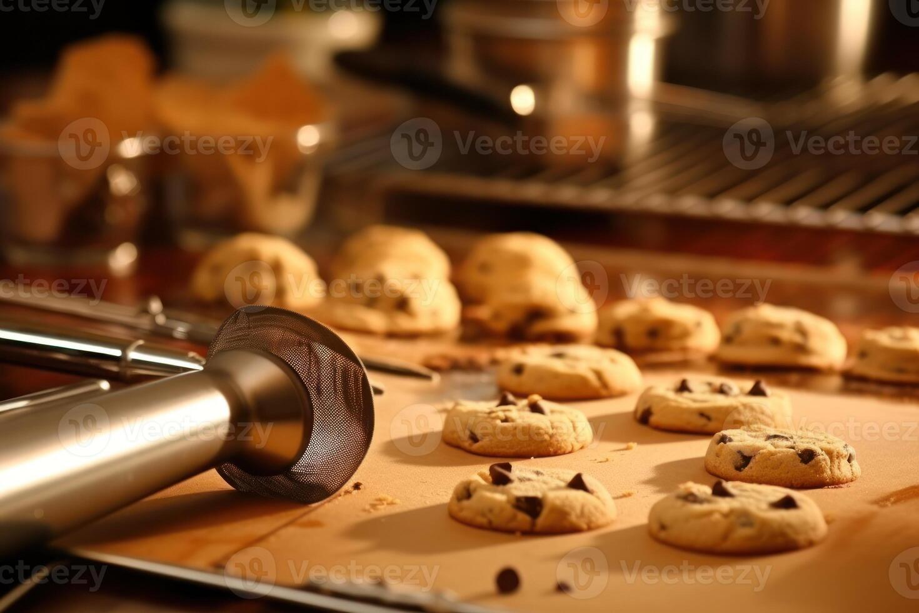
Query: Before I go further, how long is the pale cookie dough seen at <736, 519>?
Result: 0.062 m or so.
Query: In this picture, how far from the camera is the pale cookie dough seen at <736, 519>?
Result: Looks like 0.639 m.
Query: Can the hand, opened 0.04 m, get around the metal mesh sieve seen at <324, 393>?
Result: no
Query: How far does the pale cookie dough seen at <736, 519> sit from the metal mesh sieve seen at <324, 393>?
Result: About 0.155 m.
